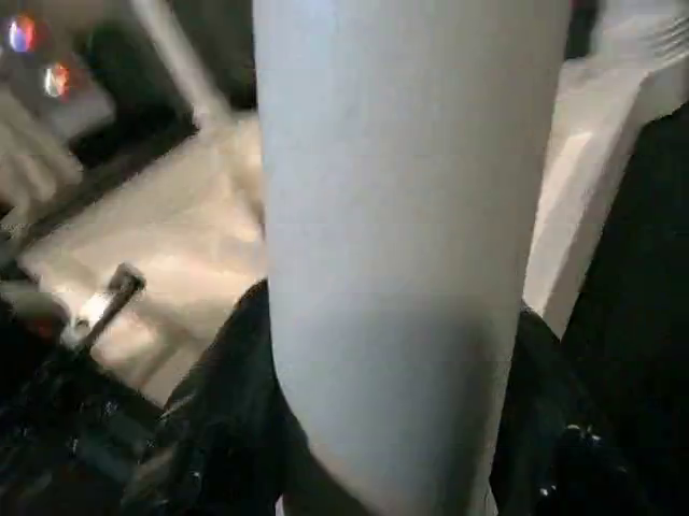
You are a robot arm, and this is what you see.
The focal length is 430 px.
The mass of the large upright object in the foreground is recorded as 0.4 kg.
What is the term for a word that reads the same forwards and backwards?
A word that reads the same forwards and backwards is called a palindrome.
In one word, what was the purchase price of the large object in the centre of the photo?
Unknown
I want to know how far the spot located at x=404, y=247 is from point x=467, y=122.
approx. 1.7cm
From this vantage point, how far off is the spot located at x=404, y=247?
approx. 5.4cm
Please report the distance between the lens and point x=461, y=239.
approx. 5.3cm
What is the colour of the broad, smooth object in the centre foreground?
The broad, smooth object in the centre foreground is pale grey or off-white.
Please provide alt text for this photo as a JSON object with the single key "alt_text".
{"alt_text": "A blurry close-up of a large, smooth, upright object in front of dark gripper parts, with beige surfaces behind it."}
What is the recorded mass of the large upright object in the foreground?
0.4 kg
